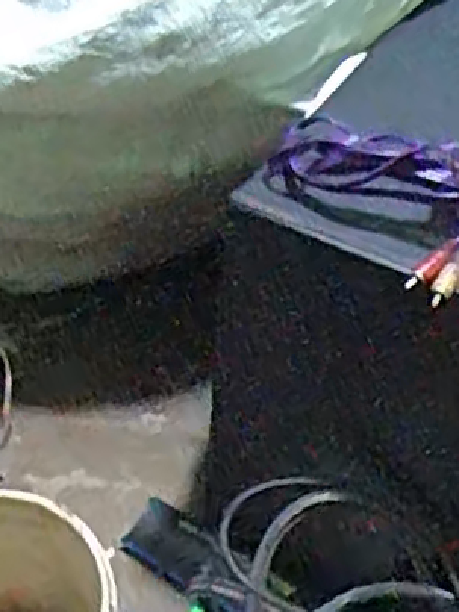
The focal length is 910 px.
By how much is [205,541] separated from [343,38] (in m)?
0.46

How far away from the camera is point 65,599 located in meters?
0.74

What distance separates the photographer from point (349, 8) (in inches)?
28.18

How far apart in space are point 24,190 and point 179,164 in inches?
5.64

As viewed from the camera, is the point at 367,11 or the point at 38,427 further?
the point at 38,427

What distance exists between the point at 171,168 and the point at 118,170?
0.05 metres

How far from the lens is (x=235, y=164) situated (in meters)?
0.83

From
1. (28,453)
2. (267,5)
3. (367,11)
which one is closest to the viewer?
(267,5)

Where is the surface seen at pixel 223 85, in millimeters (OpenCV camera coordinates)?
(-5, -177, 718)

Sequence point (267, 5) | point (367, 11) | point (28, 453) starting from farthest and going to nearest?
point (28, 453) → point (367, 11) → point (267, 5)

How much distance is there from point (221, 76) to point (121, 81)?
3.14 inches

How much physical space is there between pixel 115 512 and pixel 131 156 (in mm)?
345

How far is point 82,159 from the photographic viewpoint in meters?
0.78

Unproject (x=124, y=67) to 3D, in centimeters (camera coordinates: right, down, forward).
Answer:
(-7.9, -18.0, 67.3)

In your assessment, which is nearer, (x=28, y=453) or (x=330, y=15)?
(x=330, y=15)

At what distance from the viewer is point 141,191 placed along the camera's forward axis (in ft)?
2.77

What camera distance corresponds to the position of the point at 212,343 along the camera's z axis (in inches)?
37.84

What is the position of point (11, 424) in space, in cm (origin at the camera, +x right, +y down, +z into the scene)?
(-20.9, 11.2, 89.4)

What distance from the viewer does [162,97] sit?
713 mm

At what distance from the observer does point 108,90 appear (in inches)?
27.18

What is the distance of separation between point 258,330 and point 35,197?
26.5cm

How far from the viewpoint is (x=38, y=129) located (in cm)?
73.0
